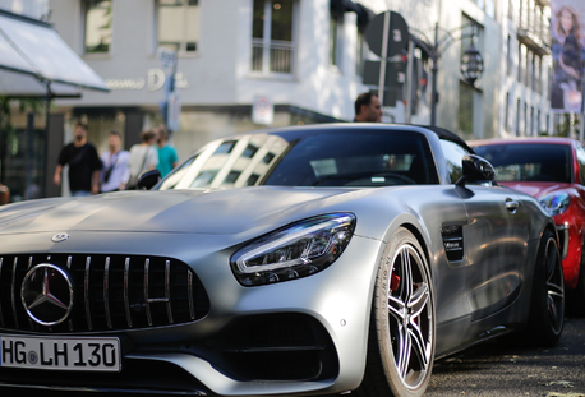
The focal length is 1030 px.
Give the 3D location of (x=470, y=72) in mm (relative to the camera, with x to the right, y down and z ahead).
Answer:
(4343, -3087, 25280)

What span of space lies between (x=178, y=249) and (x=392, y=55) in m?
9.91

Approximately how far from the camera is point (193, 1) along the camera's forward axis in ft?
90.9

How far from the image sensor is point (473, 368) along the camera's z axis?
18.0ft

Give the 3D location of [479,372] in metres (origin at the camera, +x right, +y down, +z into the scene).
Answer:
(0.96, 0.89, 5.36)

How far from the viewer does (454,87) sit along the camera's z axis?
43492 millimetres

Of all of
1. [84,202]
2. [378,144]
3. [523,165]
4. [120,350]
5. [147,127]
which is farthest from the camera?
[147,127]

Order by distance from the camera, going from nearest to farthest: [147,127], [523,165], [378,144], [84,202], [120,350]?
[120,350] → [84,202] → [378,144] → [523,165] → [147,127]

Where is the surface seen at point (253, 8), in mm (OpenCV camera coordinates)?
(-1037, -5071, 27333)

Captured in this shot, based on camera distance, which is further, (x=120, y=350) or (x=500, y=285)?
(x=500, y=285)

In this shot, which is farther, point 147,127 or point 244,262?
point 147,127

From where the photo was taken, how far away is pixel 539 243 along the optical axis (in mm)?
6262

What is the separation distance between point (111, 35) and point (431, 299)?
2515 centimetres

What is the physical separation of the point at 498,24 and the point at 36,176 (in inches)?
1182

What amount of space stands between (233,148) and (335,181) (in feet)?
2.31

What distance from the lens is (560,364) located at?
5.65 metres

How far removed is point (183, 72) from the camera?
27665 mm

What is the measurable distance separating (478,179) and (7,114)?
1634 centimetres

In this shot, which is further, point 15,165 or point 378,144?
point 15,165

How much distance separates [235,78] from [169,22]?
2.68 m

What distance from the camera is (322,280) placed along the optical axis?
3.80 meters

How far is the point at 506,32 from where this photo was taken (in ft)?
175

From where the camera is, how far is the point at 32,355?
3808 millimetres
